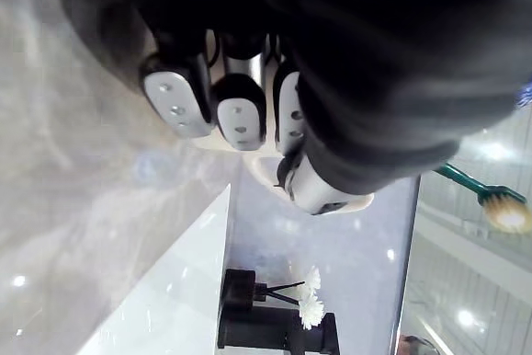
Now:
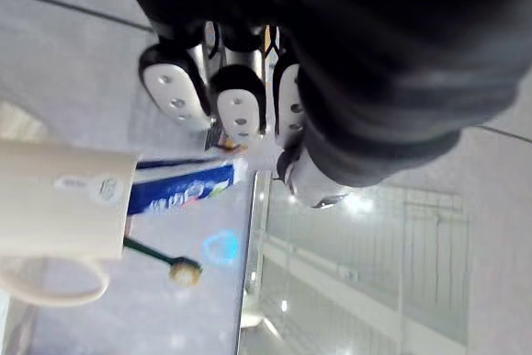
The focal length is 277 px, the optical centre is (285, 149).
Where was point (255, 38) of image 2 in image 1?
on the gripper
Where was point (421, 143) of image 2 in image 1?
on the gripper
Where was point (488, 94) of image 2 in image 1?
on the gripper
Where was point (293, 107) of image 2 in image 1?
on the gripper
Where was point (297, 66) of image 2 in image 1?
on the gripper
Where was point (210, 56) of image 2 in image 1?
on the gripper
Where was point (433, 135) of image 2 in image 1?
on the gripper
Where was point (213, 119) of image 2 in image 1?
on the gripper
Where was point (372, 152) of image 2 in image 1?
on the gripper
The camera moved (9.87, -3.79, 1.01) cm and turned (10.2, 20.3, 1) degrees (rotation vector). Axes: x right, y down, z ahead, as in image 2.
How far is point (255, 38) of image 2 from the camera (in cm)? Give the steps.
Same point in image 1: it moves with the camera, so can't triangulate
Estimated depth: about 10.2 cm
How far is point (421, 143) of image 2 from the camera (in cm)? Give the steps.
Same point in image 1: it moves with the camera, so can't triangulate
Estimated depth: about 7.6 cm
